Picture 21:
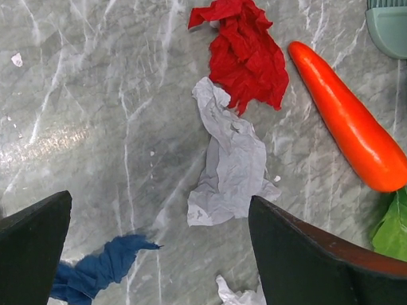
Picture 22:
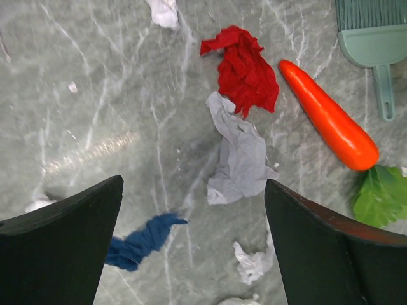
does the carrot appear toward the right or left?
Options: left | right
right
